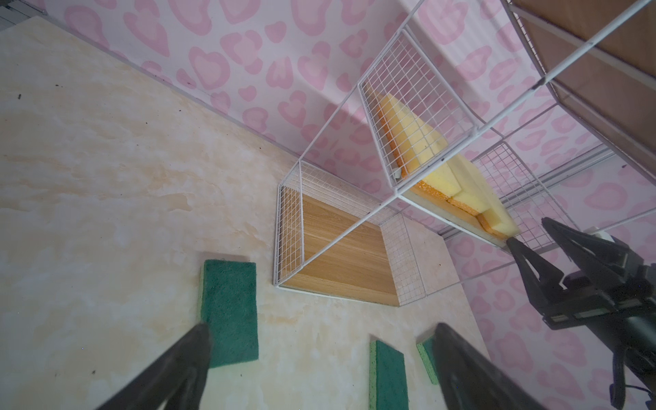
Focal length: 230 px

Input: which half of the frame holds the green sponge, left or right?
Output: Left.
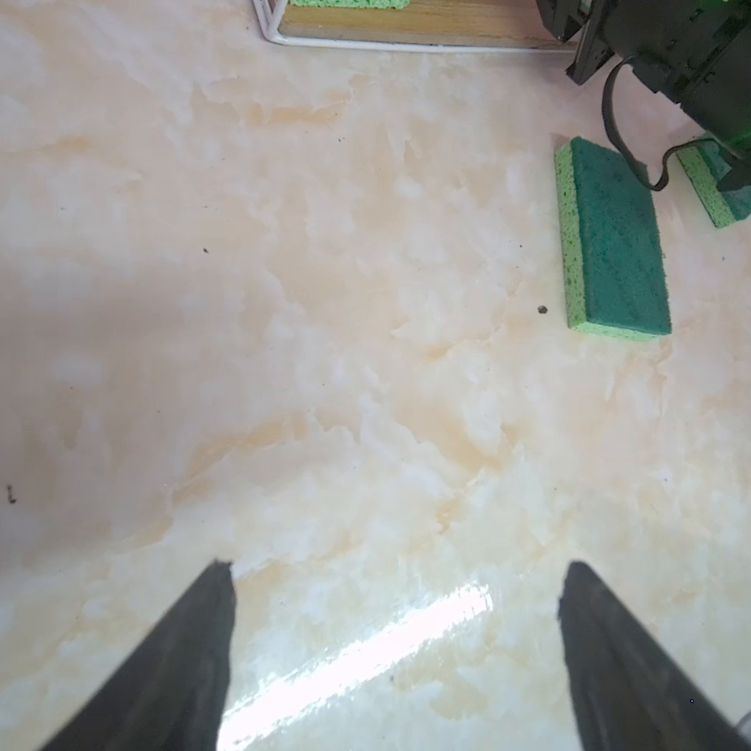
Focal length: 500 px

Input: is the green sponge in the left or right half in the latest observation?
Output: Right.
